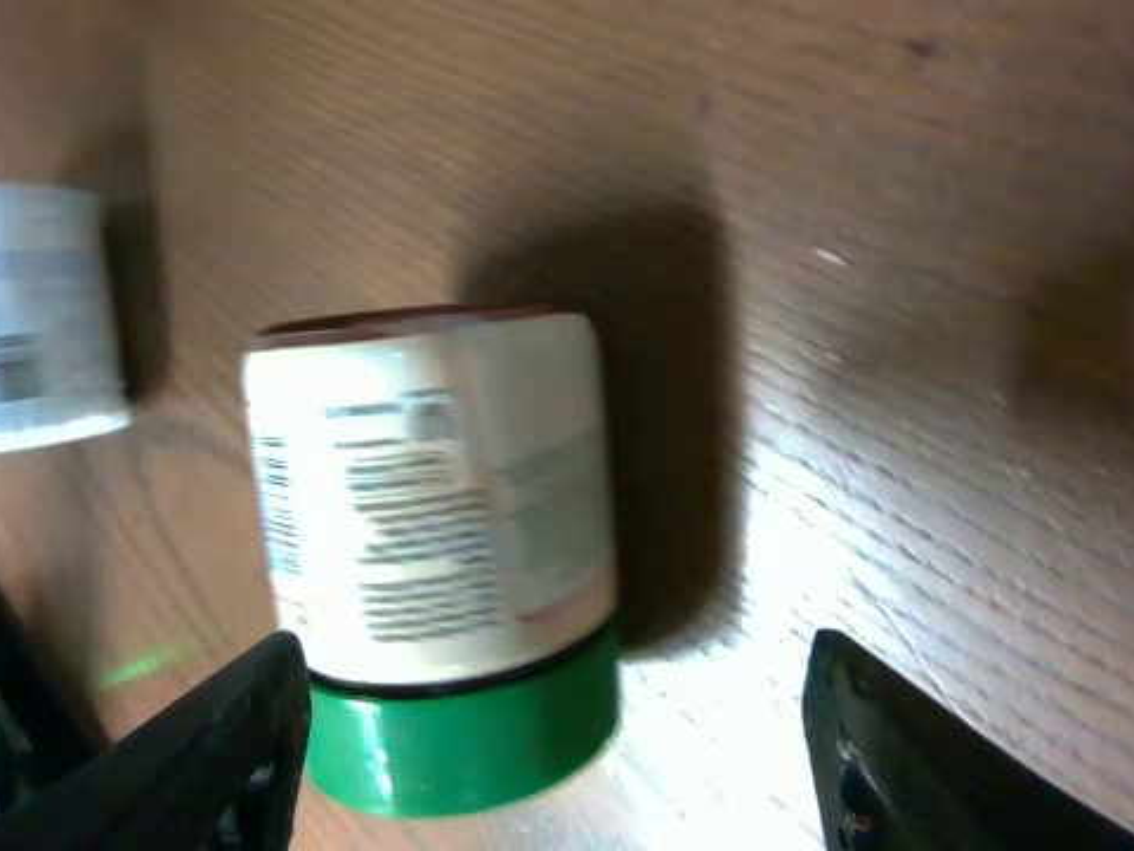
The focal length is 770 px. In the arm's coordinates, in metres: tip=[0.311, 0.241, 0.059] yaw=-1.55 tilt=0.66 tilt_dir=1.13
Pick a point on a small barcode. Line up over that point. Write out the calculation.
Small barcode: pixel (10, 353)
Spot straight below the gripper: (751, 554)
Offset right in the picture ≈ -0.230 m
Offset up in the picture ≈ 0.033 m
Picture right, in the arm's axes = (cos(yaw), sin(yaw)) = (cos(-1.55), sin(-1.55)) = (0.021, -1.000)
Picture up, in the arm's axes = (-sin(yaw), cos(yaw)) = (1.000, 0.021)
Move = offset right × picture right + offset up × picture up = -0.230 × (0.021, -1.000) + 0.033 × (1.000, 0.021) = (0.028, 0.231) m
Target = tip + move = (0.311, 0.241) + (0.028, 0.231) = (0.339, 0.472) m
Distance to move = √(0.028² + 0.231²) = 0.233 m
Already lined up (within 0.02 m)? 0.233 ≥ 0.02, so no
